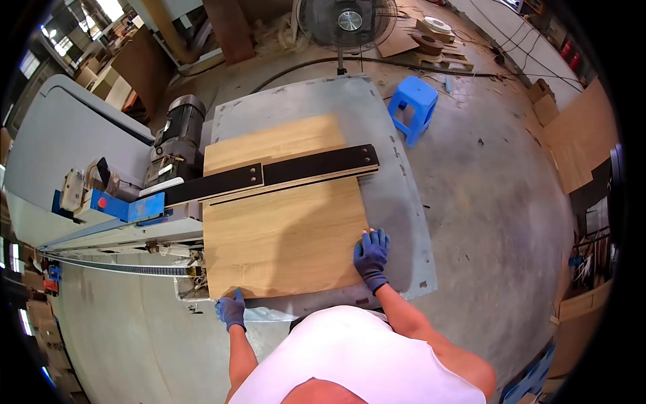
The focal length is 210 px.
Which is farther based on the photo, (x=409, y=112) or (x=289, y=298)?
(x=409, y=112)

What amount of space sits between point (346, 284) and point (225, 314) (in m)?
0.39

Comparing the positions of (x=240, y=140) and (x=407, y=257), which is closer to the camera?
(x=407, y=257)

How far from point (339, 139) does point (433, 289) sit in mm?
630

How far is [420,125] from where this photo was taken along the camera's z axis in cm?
132.1

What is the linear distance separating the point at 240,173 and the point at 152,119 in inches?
91.76

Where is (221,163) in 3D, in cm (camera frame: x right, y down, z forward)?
(-34.7, -13.4, 77.1)

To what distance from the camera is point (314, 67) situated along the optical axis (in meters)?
1.79

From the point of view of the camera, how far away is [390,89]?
1669 mm

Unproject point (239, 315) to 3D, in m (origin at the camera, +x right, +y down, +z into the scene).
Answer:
(-0.200, 0.339, 0.501)

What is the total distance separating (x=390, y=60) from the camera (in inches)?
68.28

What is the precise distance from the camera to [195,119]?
2.974ft

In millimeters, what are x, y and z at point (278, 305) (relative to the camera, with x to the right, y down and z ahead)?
(-99, 354, 604)

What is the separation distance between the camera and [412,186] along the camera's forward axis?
0.68m

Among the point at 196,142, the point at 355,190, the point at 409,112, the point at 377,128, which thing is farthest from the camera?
the point at 409,112

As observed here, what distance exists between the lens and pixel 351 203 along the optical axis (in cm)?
66.8

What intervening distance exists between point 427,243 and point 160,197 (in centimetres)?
97.1

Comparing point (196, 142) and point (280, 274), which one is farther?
point (196, 142)

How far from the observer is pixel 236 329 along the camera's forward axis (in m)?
0.45

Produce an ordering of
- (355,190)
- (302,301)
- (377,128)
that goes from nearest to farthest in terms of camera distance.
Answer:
(302,301) < (355,190) < (377,128)

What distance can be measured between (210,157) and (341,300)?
2.439 feet

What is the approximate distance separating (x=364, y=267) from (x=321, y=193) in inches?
10.90

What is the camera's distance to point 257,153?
0.75 m
